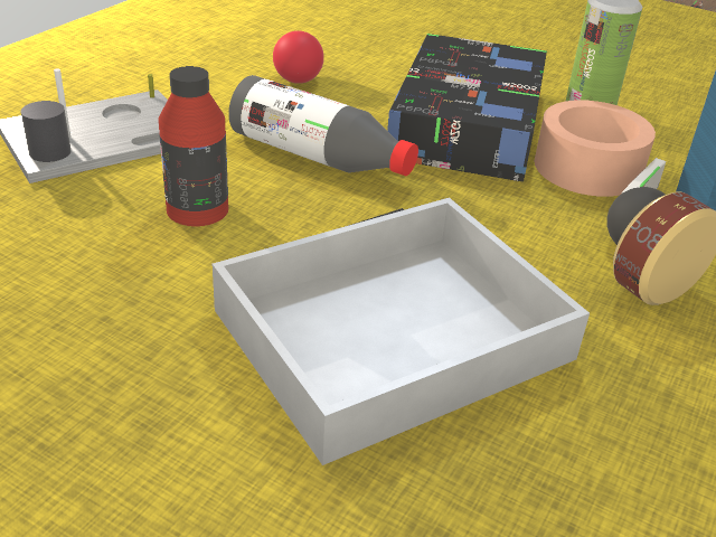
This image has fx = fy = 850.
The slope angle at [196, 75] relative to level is 2°.
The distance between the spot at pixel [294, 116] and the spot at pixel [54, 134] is 8 in.
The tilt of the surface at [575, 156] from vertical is 0°.
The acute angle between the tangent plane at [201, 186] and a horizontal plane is 90°.
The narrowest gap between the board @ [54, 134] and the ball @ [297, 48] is 5 in.
